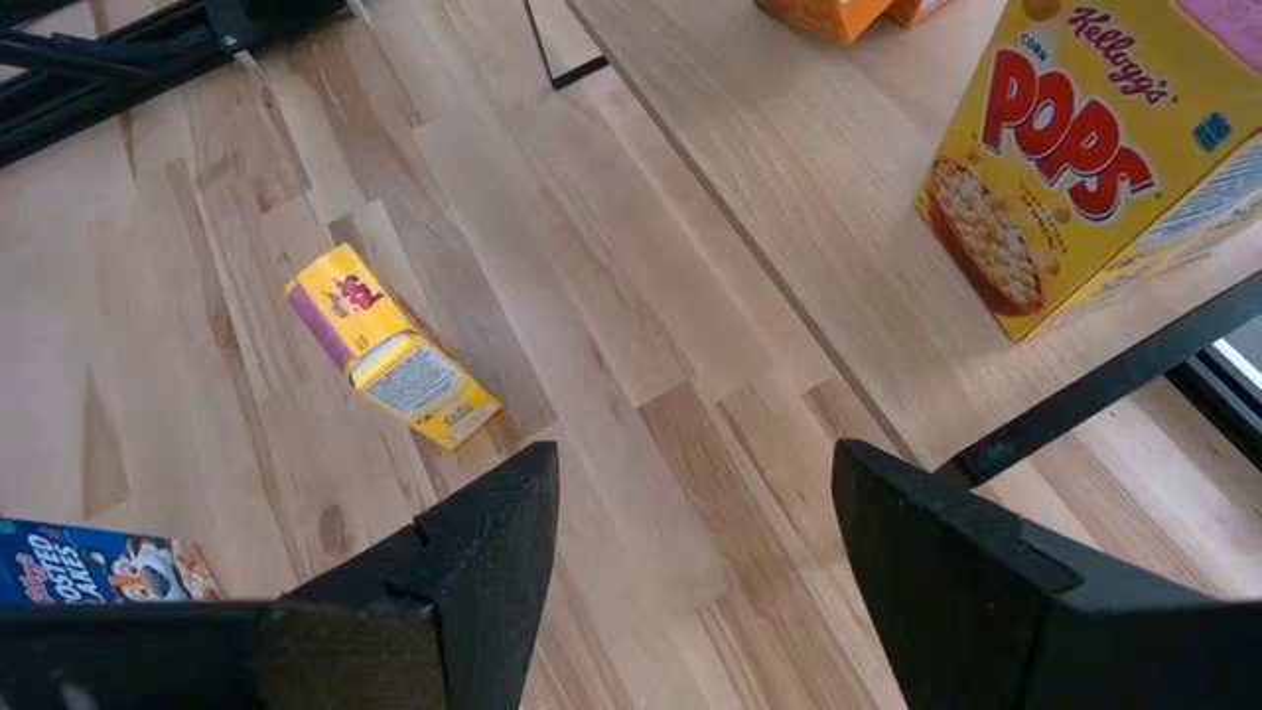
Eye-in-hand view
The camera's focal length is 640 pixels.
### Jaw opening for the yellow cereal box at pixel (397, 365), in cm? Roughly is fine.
Approximately 4 cm.

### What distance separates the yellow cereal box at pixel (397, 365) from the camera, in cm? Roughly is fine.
Approximately 30 cm.

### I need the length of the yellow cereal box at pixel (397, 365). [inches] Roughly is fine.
Approximately 5 in.

